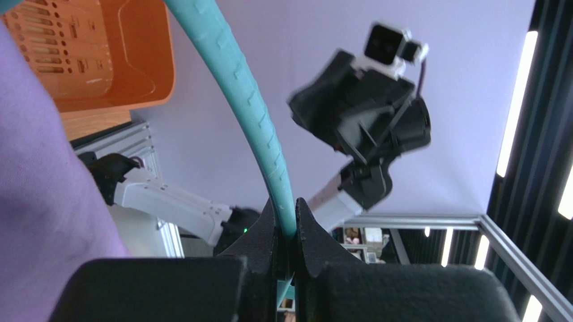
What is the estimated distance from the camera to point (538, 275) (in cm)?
57.5

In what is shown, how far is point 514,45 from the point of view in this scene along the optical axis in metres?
0.625

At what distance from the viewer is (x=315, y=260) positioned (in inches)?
2.89

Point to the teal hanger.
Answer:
(249,114)

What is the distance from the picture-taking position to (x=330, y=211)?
1.488ft

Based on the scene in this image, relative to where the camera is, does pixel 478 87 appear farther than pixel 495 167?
No

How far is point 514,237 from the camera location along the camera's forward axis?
2464mm

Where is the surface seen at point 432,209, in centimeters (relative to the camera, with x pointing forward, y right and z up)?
(78.7, 38.5, -12.4)

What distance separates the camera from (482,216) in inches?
30.56

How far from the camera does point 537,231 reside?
2.185 m

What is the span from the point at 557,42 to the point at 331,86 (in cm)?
262.5

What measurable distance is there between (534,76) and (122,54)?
2788 millimetres

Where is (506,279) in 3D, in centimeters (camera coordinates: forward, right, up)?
(257.2, 192.9, -103.8)

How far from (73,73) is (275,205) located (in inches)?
25.25

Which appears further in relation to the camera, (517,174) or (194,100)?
(517,174)

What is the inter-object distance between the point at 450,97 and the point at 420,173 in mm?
199

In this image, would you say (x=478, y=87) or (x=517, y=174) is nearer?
(x=478, y=87)

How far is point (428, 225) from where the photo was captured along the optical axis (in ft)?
2.585
